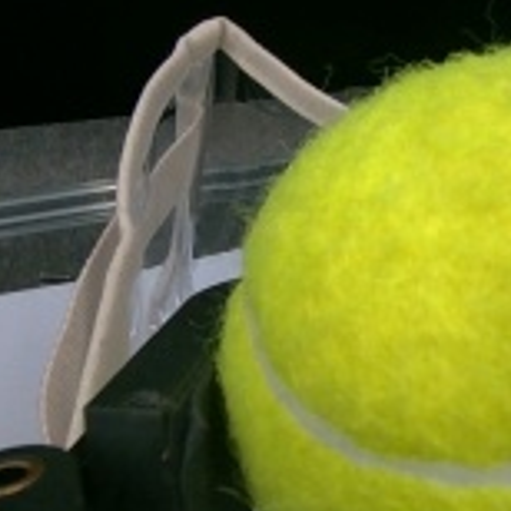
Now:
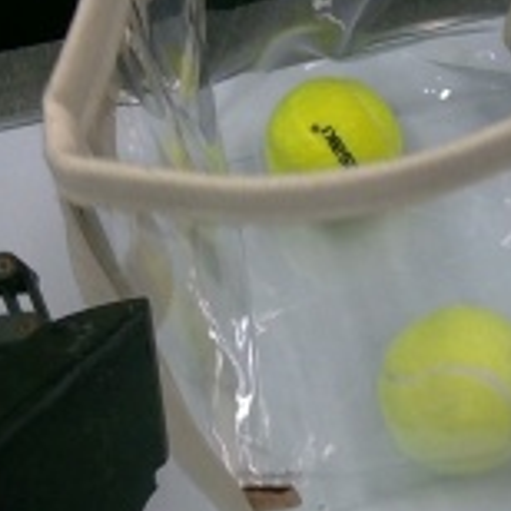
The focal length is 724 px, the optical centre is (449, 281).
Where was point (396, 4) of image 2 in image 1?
hidden
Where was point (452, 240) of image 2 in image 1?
hidden
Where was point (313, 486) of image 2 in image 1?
out of view
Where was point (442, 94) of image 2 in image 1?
hidden
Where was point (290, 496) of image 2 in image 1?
out of view
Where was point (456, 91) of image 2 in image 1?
hidden
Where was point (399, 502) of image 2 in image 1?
out of view
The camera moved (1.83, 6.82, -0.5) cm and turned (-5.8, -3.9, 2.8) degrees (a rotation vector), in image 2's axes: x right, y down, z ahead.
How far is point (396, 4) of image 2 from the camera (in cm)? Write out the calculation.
In image 1: hidden, so can't triangulate
Depth by eye ≈ 35.8 cm
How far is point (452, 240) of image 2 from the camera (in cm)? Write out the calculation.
In image 1: hidden, so can't triangulate
Depth by eye ≈ 37.5 cm
